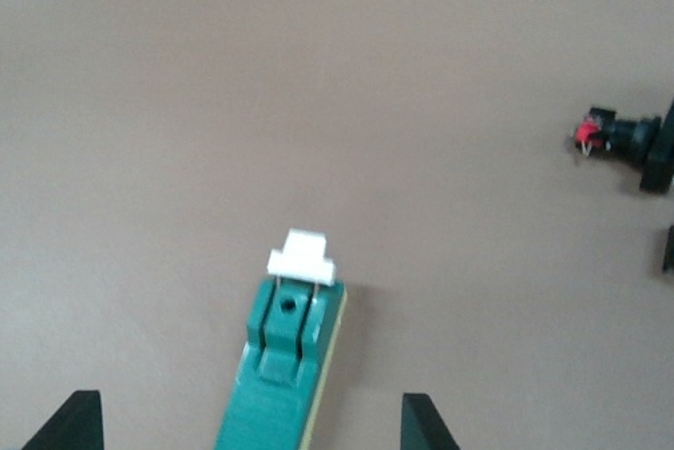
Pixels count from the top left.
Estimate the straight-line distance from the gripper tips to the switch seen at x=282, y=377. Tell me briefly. It's 4.8 inches.
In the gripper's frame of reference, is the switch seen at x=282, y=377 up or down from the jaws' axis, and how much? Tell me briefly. Go 1.2 inches down.
